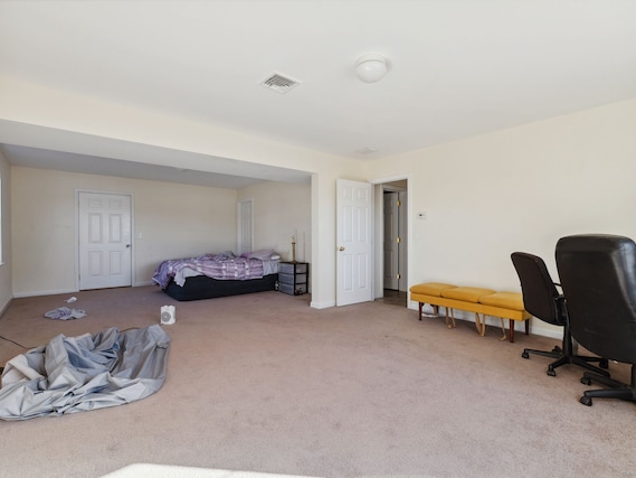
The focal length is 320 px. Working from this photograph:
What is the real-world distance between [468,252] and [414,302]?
44.7 inches

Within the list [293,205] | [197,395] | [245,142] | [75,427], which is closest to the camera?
[75,427]

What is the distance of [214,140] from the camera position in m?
3.79

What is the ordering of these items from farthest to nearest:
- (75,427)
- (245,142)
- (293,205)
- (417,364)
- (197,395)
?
(293,205)
(245,142)
(417,364)
(197,395)
(75,427)

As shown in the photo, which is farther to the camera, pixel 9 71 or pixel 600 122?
pixel 600 122

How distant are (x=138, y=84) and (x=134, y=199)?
512cm

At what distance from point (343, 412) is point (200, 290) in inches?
165

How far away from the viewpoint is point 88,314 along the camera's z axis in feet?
15.3

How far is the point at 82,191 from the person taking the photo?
6.55 m

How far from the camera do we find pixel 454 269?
170 inches

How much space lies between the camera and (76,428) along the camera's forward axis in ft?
6.24

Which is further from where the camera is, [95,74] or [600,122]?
[600,122]

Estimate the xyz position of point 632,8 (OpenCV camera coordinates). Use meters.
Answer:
(1.77, -1.29, 1.78)

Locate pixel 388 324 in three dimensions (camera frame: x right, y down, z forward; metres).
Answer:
(0.90, 1.08, 4.06)

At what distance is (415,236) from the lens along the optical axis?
4.75 metres

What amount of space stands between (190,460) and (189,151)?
302 cm

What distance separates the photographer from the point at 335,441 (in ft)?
5.76

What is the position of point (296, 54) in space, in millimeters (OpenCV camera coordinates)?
(-147, -1293, 2253)

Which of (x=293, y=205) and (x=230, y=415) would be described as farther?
(x=293, y=205)

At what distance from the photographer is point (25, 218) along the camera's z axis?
19.7 feet

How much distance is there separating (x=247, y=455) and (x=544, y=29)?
9.81 feet

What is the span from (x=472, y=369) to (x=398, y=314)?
190cm

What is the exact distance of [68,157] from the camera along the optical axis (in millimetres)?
5219
